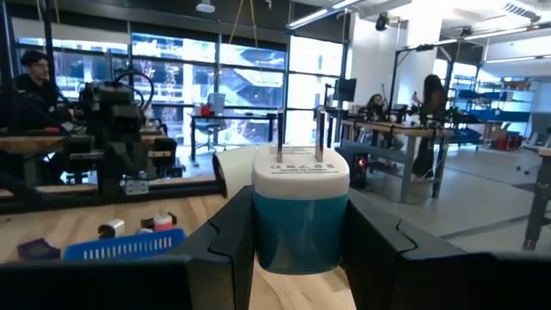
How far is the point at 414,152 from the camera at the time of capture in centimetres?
310.1

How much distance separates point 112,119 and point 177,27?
4.113 meters

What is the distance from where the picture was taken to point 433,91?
3.311 meters

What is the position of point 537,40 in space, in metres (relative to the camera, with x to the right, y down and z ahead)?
(4.297, -1.826, 4.527)

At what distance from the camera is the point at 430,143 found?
3.355 meters

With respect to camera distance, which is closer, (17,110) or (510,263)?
(510,263)

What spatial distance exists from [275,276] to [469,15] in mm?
5334

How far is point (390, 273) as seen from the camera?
0.209 ft

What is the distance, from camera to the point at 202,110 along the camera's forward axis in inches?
165.69

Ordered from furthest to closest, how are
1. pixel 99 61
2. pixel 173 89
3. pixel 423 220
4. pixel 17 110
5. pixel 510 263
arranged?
1. pixel 173 89
2. pixel 99 61
3. pixel 423 220
4. pixel 17 110
5. pixel 510 263

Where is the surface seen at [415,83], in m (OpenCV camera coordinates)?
(2.020, -0.976, 3.976)

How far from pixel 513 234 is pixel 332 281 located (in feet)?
9.829

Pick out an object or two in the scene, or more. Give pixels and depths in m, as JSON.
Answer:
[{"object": "small teal-and-white plug block", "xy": [300, 207], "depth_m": 0.084}]

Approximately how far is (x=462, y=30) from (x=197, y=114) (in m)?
4.348

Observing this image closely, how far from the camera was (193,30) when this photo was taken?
13.618 feet

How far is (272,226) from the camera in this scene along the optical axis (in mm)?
87

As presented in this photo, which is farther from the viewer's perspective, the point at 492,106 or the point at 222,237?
the point at 492,106

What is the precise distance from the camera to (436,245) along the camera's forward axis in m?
0.062
